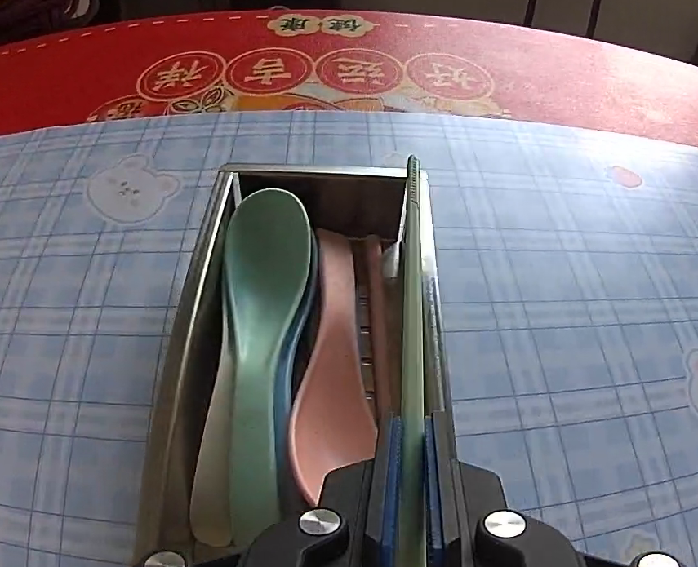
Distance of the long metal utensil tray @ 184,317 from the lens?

roughly 17.4 cm

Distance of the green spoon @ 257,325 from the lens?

roughly 18.6 cm

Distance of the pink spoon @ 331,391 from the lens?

roughly 17.7 cm

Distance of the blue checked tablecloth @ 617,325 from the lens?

roughly 22.6 cm

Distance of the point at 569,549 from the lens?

roughly 6.5 cm

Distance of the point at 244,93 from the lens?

roughly 34.5 cm

